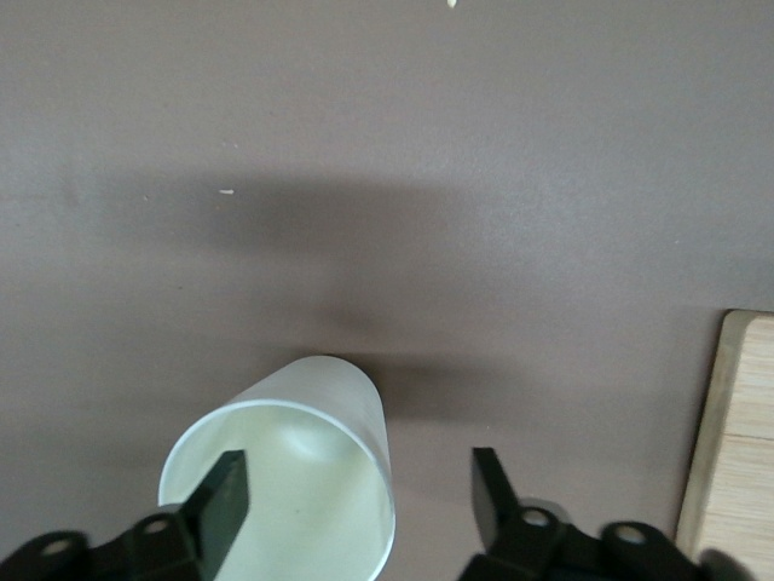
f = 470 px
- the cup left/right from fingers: left 2.8 centimetres
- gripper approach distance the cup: 6.0 centimetres
